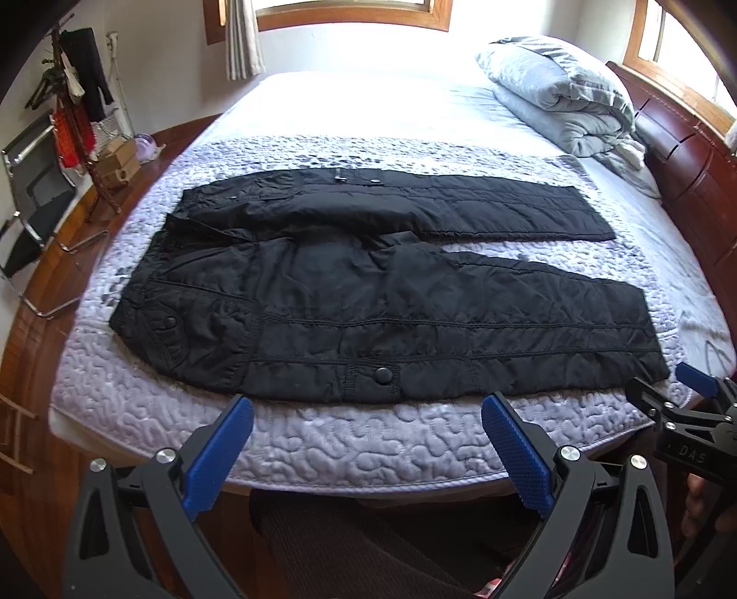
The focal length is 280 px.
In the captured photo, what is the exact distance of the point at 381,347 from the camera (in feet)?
0.98

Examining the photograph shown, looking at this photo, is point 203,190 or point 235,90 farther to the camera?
point 235,90

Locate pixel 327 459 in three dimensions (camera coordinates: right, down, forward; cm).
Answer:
(-3.9, 14.2, 24.3)

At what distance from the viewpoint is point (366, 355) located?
295 millimetres

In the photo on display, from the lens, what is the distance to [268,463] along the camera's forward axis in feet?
0.82

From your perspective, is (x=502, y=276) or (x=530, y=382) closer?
(x=530, y=382)

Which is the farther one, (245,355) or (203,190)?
(203,190)

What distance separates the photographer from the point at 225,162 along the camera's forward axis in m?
0.58

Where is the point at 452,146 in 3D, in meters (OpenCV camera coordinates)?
(0.239, -0.468, 0.670)

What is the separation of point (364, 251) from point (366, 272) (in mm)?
40

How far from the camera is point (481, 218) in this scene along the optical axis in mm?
431

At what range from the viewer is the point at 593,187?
0.61 metres

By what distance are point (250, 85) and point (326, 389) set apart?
240.3 centimetres

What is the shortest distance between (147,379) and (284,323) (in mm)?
214

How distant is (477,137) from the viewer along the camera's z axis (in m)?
0.73

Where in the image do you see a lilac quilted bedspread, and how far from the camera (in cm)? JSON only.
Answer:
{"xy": [350, 443], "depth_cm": 25.2}

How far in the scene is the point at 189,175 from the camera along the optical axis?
549 millimetres

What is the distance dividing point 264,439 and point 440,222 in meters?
0.38
